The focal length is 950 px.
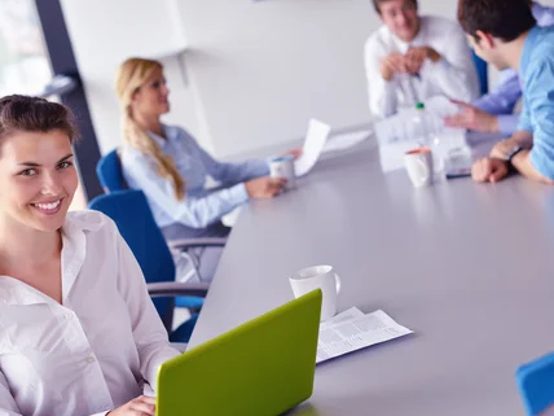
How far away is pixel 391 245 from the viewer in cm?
238

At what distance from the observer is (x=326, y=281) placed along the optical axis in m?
1.91

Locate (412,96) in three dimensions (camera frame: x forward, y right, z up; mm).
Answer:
(4112, 585, 482)

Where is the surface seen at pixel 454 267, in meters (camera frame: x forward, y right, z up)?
(2.10, 0.39, -0.13)

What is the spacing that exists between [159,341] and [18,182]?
1.60 ft

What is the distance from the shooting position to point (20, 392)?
1.84m

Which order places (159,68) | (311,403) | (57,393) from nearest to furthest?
(311,403), (57,393), (159,68)

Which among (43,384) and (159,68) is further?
(159,68)

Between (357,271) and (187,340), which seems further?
(187,340)

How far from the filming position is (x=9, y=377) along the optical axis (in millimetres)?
1826

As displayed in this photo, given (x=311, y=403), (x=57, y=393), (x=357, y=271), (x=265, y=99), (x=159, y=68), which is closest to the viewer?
(x=311, y=403)

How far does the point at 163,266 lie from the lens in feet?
10.0

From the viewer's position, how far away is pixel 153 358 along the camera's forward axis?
79.2 inches

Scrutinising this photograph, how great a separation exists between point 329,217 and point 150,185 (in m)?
0.87

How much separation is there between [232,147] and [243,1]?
847 millimetres

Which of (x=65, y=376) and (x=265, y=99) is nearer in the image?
(x=65, y=376)

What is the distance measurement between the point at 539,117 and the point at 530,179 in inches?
7.2

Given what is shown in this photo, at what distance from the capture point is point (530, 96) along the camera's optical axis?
8.88 feet

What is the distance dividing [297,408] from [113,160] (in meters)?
2.08

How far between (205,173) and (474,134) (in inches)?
40.9

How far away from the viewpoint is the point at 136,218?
2.95m

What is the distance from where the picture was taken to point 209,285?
263 cm

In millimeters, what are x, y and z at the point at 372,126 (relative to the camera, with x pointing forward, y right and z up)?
(3977, 398, 342)
